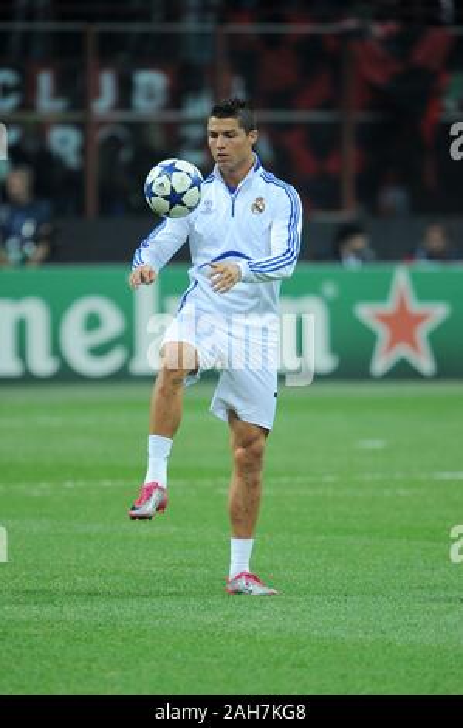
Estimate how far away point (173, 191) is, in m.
19.20
